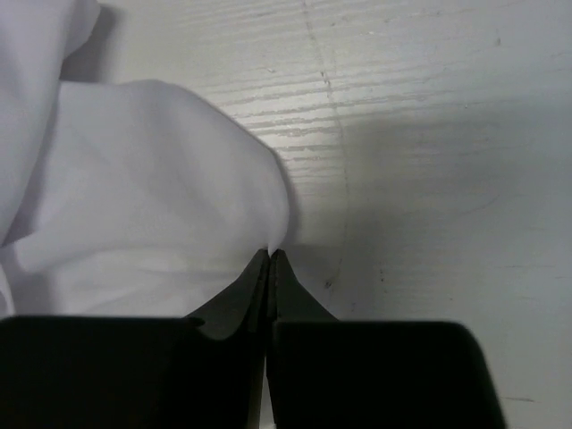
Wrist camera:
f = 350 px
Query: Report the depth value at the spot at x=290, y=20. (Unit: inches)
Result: Roughly 5.4 in.
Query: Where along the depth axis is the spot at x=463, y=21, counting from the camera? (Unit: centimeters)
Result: 12.7 cm, roughly.
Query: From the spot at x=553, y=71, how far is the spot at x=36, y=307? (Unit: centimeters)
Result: Close to 25.3 cm.
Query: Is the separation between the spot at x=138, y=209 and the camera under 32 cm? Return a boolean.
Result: True
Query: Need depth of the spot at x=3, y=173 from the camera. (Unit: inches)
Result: About 6.2 in.
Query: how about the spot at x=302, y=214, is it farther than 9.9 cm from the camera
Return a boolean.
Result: True
